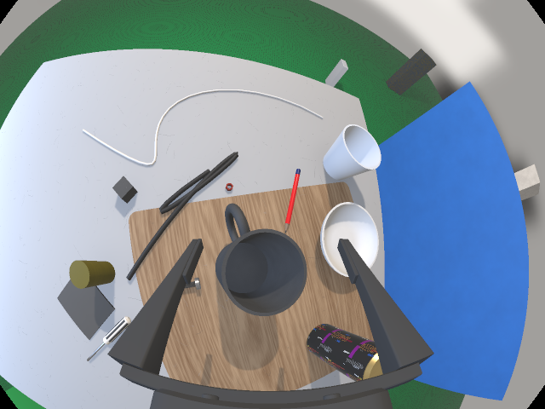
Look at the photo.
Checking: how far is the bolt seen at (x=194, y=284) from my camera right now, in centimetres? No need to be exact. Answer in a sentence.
The distance between the lens and the bolt seen at (x=194, y=284) is 22 cm.

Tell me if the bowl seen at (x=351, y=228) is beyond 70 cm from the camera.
nope

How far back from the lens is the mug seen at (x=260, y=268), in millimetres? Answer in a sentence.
The mug seen at (x=260, y=268) sits 261 mm from the camera.

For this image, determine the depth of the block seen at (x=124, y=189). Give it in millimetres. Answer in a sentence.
The block seen at (x=124, y=189) sits 212 mm from the camera.

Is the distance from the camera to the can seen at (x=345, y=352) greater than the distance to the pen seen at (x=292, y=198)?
nope

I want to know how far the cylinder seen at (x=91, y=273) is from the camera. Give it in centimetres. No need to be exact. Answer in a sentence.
The cylinder seen at (x=91, y=273) lies at roughly 14 cm from the camera.

